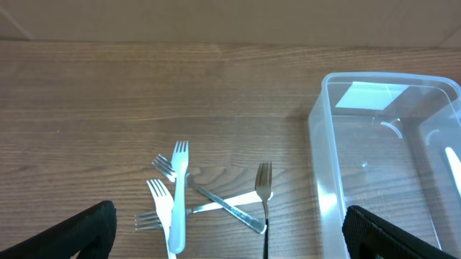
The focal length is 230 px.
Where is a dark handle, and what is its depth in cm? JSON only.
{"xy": [266, 236], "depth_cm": 32.1}
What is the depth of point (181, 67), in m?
0.442
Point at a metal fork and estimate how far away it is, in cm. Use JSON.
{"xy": [263, 185], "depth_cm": 35.1}
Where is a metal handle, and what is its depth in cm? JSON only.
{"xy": [255, 224], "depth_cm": 32.7}
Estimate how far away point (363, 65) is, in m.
0.453
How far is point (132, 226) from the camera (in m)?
0.323
